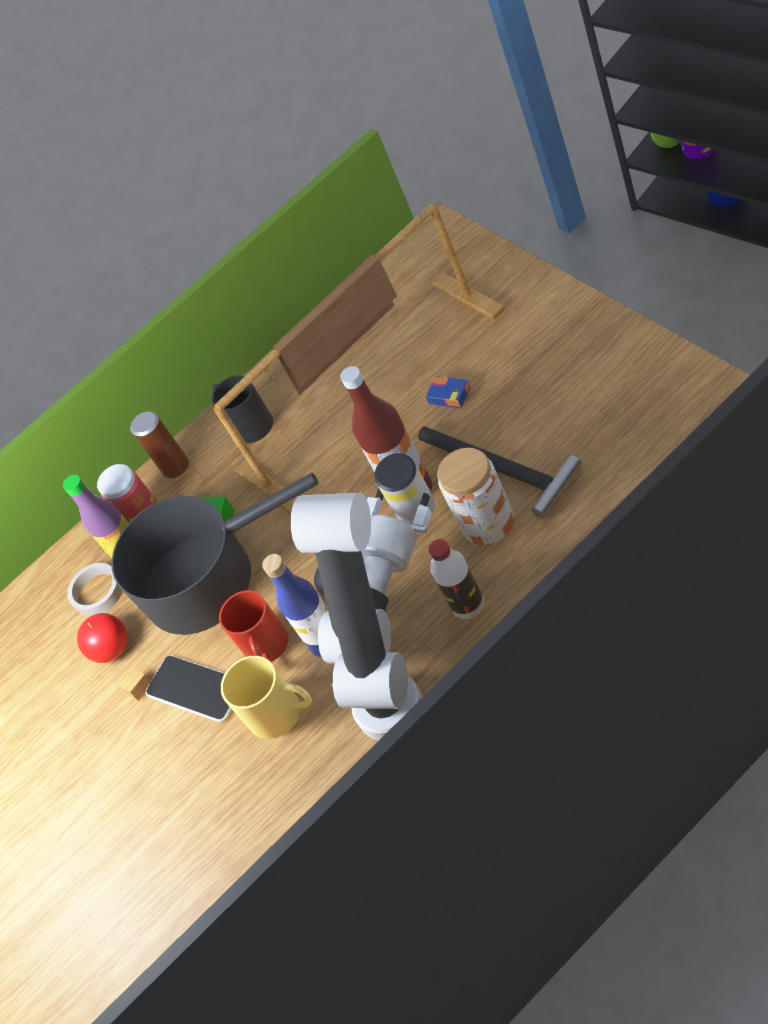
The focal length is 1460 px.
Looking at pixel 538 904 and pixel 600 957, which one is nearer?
pixel 538 904

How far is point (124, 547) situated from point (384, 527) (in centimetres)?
47.6

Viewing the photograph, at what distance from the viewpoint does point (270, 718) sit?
7.131ft

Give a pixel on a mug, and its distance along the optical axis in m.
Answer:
[245,409], 2.513 m

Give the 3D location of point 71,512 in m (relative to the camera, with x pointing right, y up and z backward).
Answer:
(-0.594, -0.001, -2.776)

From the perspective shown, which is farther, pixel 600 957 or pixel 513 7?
pixel 513 7

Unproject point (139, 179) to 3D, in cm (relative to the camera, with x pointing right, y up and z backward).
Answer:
(-74.5, 101.3, -445.3)

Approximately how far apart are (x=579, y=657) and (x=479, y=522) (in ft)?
0.85

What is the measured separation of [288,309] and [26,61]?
266.7 centimetres

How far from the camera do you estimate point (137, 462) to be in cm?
282.0

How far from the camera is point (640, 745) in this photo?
2.43 metres

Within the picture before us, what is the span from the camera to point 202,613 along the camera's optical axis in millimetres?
2340

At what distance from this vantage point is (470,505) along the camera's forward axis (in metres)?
2.20

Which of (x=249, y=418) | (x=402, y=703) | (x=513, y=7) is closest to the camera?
(x=402, y=703)

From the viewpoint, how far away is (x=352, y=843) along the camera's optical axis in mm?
1994

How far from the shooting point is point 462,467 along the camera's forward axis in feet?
7.22

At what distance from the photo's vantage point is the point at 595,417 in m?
2.37

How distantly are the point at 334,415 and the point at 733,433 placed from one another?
2.442ft
